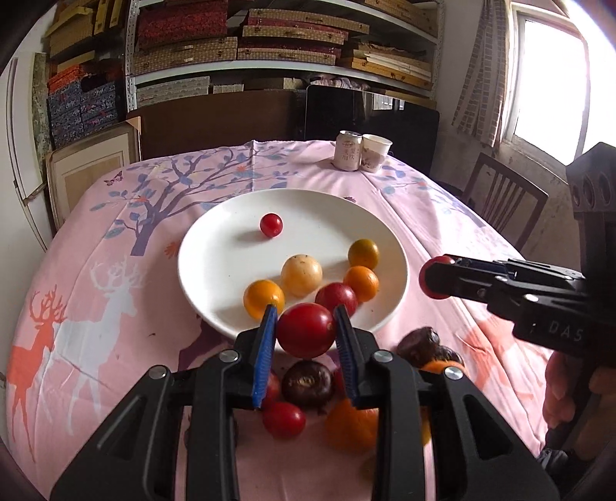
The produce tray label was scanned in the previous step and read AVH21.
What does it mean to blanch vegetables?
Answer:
Boil them briefly, then cool them in ice water
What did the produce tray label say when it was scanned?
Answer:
AVH21
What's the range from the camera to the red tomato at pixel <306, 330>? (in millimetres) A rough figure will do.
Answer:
105
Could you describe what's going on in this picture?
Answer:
Small round produce in red, orange and yellow sits on and around a white plate, along with some dark brown fruit. A black gripper in the foreground has its jaws around a round red item, and a hand at the right holds another black gripper. Behind them are shelves of boxes, a chair and a bright window.
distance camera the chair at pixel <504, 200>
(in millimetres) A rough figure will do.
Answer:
683
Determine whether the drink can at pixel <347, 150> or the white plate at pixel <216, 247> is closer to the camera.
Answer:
white plate
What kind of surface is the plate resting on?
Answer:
It rests on a table covered with a pink cloth printed with trees and deer.
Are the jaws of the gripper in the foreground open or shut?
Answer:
They are partly open, with a gap between the tips.
